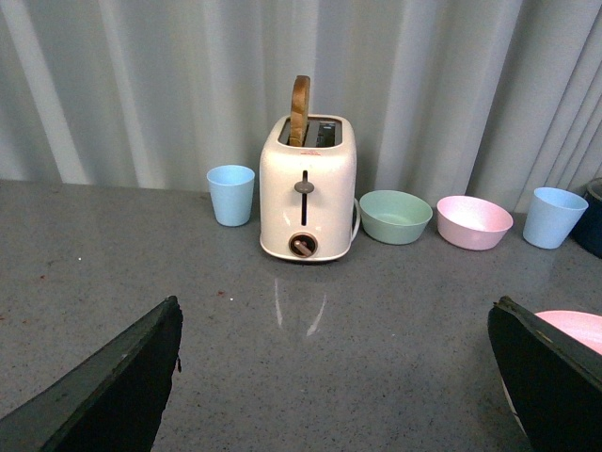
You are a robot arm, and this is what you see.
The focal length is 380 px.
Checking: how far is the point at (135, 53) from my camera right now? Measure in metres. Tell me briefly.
0.616m from the camera.
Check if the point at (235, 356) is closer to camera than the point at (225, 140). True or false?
true
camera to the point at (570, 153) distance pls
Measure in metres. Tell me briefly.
About 0.655m.
